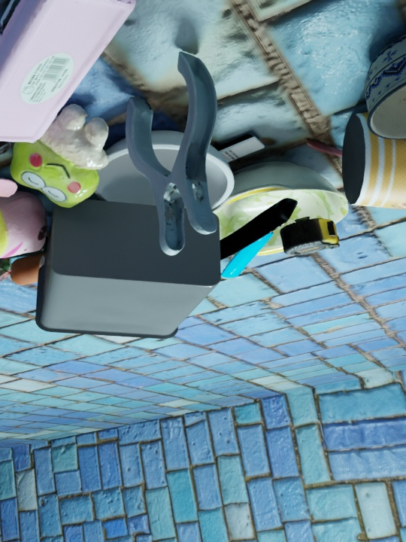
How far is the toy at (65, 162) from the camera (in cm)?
67.1
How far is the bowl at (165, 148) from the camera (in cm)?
72.7
